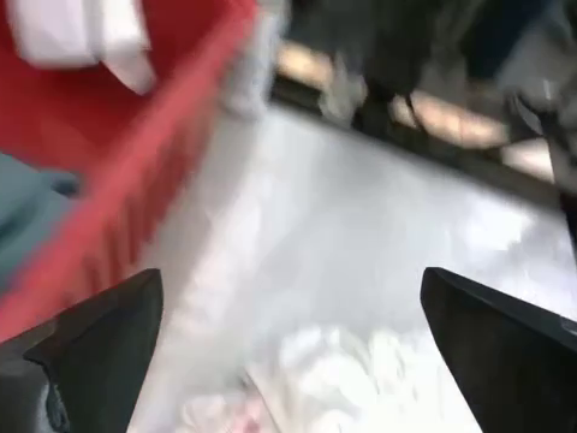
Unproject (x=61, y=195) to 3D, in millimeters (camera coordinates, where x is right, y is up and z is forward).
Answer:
(-212, 20, 345)

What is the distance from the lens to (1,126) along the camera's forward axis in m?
0.447

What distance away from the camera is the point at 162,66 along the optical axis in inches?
20.12

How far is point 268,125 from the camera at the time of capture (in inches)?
25.15

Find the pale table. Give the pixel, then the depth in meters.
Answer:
[350,229], 0.545 meters

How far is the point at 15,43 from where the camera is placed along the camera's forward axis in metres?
0.526

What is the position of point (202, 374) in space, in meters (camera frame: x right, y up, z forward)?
(-0.085, -0.155, 0.373)

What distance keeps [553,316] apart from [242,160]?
0.518 meters

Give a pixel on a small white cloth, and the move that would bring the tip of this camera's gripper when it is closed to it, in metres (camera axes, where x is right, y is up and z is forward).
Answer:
(79,35), offset (-0.249, 0.236, 0.333)

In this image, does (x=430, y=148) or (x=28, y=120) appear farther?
(x=430, y=148)

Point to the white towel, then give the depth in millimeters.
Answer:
(350, 379), 350 millimeters

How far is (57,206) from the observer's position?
330 mm

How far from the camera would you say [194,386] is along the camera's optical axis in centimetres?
36.4

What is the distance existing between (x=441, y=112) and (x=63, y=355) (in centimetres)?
81.0

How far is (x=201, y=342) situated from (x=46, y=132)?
32.5 centimetres

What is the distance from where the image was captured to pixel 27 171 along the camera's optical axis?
1.125 feet

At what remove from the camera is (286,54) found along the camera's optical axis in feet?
2.550

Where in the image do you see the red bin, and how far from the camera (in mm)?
(150, 156), 257 mm

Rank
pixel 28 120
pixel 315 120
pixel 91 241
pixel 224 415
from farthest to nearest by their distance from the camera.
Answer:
pixel 315 120, pixel 28 120, pixel 224 415, pixel 91 241

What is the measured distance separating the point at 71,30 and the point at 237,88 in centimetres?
23.5

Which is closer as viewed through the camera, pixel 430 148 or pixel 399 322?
pixel 399 322
